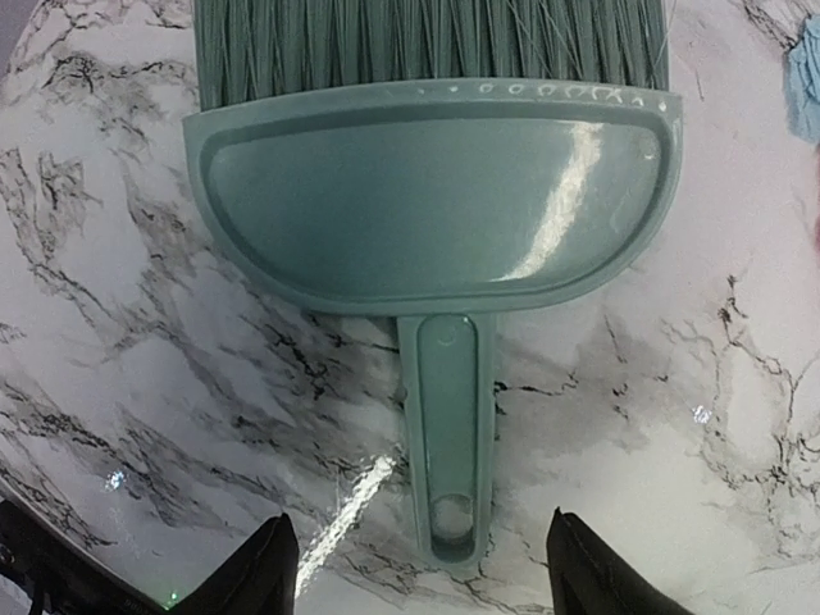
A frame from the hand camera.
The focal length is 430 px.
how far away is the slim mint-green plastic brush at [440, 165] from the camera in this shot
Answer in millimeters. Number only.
93
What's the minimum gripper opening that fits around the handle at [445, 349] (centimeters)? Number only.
2.3
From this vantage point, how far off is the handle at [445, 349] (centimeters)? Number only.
10.4
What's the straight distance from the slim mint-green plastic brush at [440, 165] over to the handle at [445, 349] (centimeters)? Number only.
4.3
